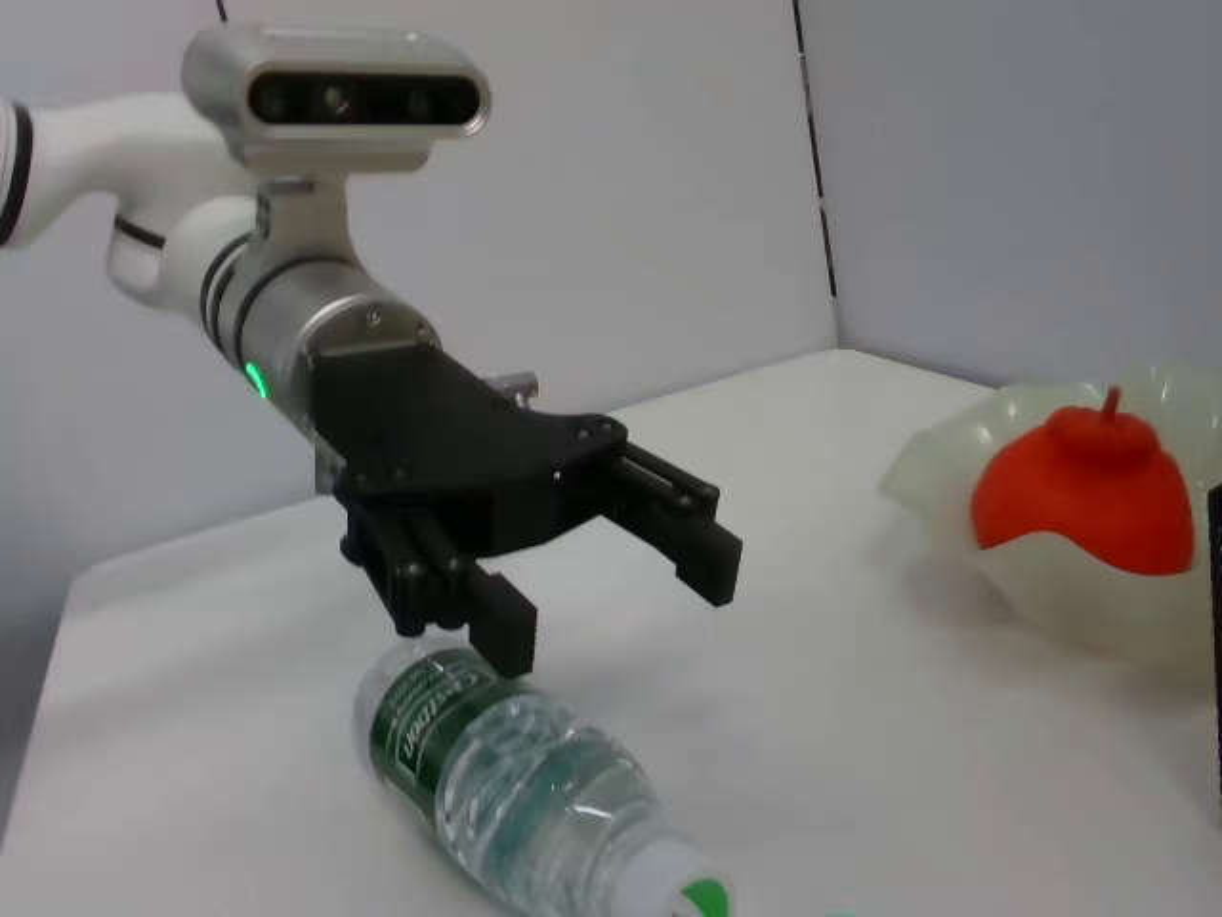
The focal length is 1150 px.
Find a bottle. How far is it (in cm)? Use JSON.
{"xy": [516, 784], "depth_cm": 35.4}
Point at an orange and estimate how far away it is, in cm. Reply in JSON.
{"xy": [1081, 497], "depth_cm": 47.3}
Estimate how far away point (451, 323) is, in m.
0.861
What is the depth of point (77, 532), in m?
0.805
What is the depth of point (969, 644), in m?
0.476
